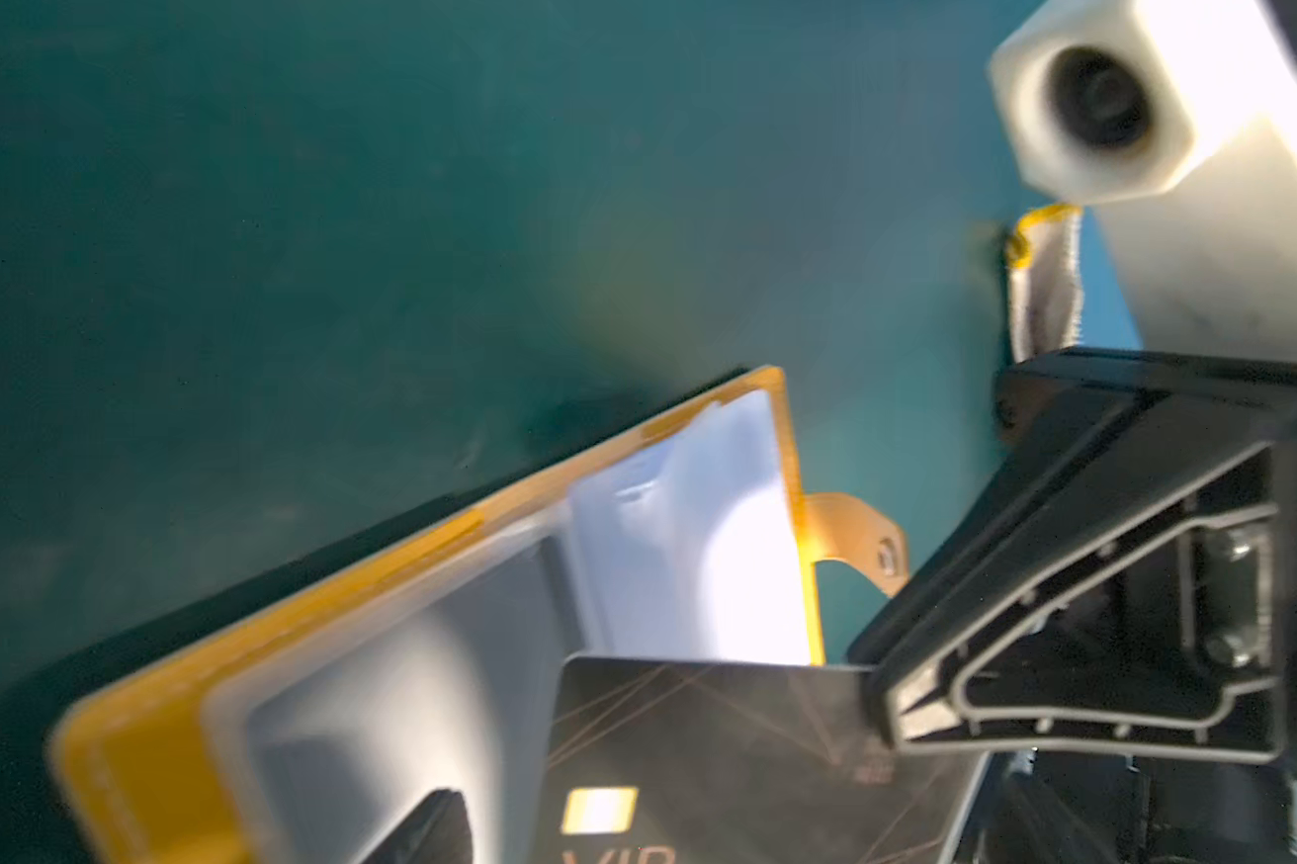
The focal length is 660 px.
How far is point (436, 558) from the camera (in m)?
0.11
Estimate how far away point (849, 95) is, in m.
0.24
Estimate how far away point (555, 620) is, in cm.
12.9
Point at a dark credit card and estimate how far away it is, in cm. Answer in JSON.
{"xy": [734, 804], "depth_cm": 11.5}
